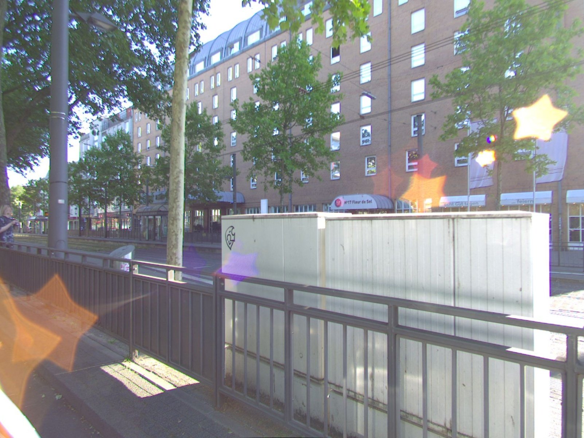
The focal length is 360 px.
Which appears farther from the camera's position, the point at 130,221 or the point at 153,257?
the point at 130,221

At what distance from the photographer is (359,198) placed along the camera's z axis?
29867mm

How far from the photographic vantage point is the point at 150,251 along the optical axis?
2469 cm

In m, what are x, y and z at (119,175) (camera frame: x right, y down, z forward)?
(-17.50, -4.31, 36.72)

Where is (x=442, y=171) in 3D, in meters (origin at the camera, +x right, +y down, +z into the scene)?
(11.52, -3.59, 28.15)

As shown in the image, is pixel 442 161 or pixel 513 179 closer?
pixel 513 179

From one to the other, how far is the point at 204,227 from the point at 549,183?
38.5 metres

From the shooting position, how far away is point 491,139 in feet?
41.1

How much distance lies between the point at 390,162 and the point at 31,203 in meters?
68.2

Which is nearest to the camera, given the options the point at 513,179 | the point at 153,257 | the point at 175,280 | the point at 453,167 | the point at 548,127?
the point at 175,280

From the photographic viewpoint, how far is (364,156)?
3283 centimetres

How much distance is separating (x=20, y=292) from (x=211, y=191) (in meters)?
21.9

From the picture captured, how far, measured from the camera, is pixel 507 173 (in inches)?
990

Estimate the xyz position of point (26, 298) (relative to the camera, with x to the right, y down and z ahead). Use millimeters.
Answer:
(-4780, 1393, 6478)

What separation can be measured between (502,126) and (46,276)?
48.5 feet

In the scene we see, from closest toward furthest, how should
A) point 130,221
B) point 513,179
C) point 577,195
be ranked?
1. point 577,195
2. point 513,179
3. point 130,221

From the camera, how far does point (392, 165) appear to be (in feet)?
102

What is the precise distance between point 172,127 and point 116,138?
130ft

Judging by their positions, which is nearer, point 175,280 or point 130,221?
point 175,280

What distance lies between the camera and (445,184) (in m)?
28.0

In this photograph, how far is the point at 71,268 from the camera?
490 cm

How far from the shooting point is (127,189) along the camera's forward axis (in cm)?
3675

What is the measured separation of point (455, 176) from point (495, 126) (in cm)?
1514
